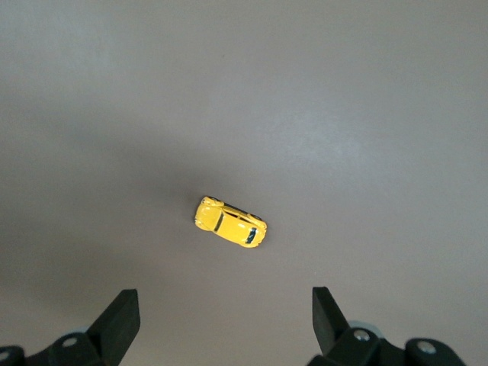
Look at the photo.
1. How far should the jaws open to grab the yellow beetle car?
4.8 centimeters
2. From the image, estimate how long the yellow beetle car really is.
10.4 centimeters
